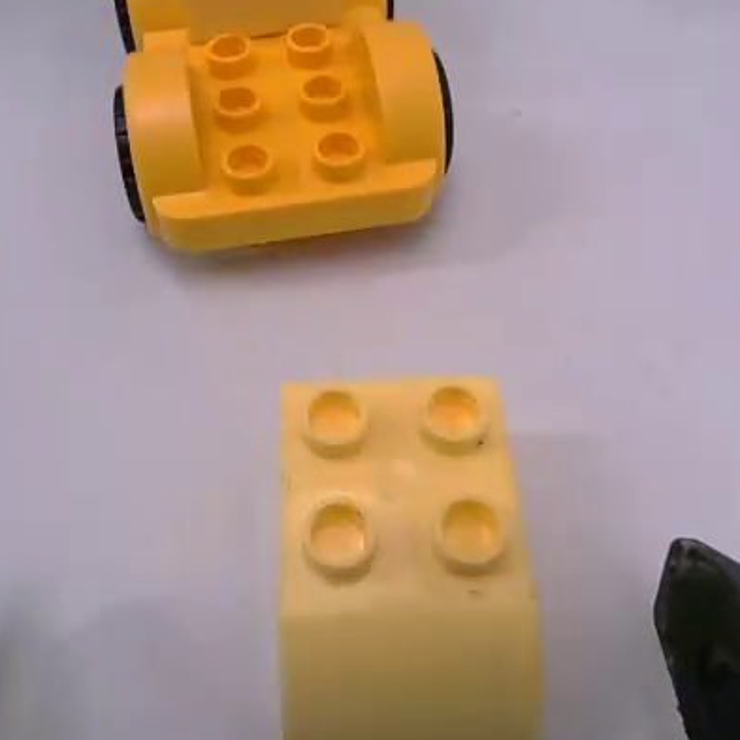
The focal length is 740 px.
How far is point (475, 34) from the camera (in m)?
0.191
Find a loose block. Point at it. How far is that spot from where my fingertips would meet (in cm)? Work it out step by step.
Where the fingertips would meet: at (318, 588), depth ≈ 9.5 cm
Loose block: at (407, 612), depth ≈ 8.6 cm
Ahead = object depth - fingertip depth = 8.6 - 9.5 = -0.9 cm
Right of the fingertips ≈ 1.0 cm
Down from the fingertips ≈ 0.0 cm
Straight-line distance = √(ahead² + right² + down²) = √((-0.9)² + 1.0² + 0.0²) = 1.3 cm
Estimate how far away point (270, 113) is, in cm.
14.1
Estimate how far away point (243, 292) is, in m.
0.145
